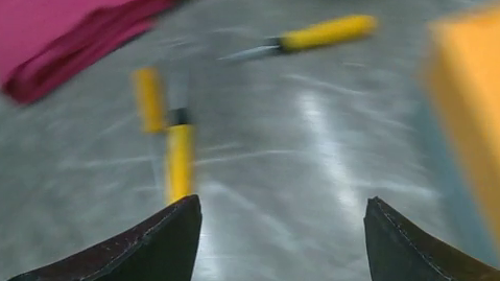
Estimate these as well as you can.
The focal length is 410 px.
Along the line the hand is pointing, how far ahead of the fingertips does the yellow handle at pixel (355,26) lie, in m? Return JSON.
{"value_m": 0.278}
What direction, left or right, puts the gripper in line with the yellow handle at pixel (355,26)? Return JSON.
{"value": "right"}
